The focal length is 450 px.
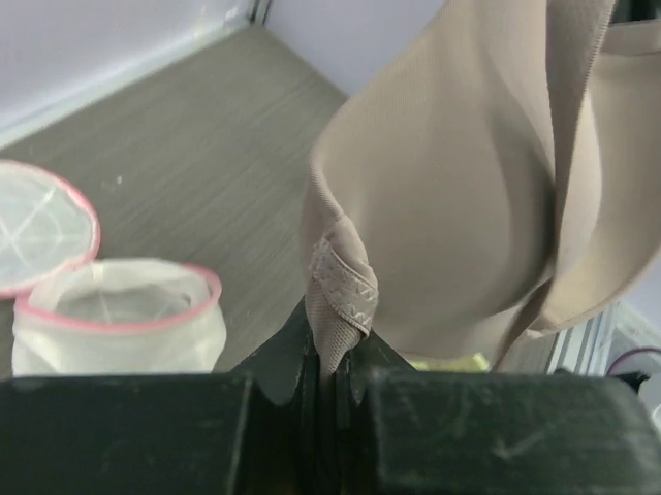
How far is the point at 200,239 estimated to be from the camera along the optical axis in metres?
0.54

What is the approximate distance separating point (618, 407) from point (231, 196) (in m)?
0.58

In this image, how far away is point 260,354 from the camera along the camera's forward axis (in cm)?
9.2

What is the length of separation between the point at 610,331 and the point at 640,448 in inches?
32.99

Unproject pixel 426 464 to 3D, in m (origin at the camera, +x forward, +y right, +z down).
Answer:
(0.030, 0.006, 0.015)

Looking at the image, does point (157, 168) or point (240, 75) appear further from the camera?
point (240, 75)

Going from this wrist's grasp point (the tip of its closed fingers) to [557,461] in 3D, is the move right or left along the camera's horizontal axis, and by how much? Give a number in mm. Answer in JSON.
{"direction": "right", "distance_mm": 17}

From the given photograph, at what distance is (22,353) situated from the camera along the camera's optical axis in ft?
1.15

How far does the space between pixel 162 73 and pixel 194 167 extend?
0.545 feet

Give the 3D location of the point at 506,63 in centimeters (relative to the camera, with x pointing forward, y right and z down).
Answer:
(13.3, 5.3, -5.5)

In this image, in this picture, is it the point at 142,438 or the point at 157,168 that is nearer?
the point at 142,438

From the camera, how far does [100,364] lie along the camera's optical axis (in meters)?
0.37

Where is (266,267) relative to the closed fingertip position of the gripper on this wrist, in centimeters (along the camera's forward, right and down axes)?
(40.5, -7.7, 0.6)

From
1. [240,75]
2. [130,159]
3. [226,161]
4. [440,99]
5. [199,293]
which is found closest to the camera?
[440,99]

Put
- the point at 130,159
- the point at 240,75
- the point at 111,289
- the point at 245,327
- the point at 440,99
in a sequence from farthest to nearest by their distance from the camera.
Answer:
1. the point at 240,75
2. the point at 130,159
3. the point at 245,327
4. the point at 111,289
5. the point at 440,99

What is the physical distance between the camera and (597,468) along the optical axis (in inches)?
1.16

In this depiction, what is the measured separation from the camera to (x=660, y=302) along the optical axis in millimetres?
735

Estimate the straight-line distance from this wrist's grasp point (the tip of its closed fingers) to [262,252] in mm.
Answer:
421

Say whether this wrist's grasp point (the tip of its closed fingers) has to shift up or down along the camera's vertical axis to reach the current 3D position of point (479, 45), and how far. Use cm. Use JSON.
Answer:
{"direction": "up", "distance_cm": 7.7}

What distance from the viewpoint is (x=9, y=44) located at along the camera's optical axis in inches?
18.18

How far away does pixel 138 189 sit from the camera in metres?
0.54

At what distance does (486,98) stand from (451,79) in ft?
0.05

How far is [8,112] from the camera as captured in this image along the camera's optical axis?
1.691 ft

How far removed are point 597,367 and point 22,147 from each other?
0.84 meters

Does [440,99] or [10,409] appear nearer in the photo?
[10,409]

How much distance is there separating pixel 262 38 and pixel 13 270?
530mm

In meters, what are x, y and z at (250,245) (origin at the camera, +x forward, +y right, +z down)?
(0.560, -0.100, -0.002)
